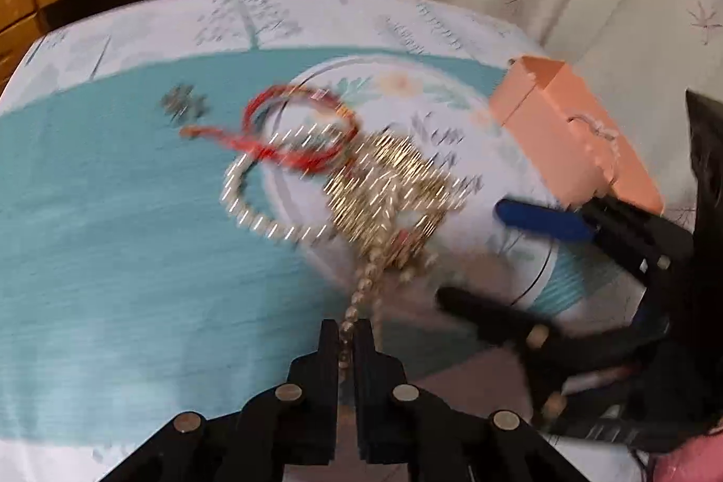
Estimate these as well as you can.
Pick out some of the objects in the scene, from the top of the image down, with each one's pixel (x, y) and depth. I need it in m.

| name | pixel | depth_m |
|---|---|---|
| pink box | [579, 152] | 0.170 |
| red cord bracelet | [315, 160] | 0.155 |

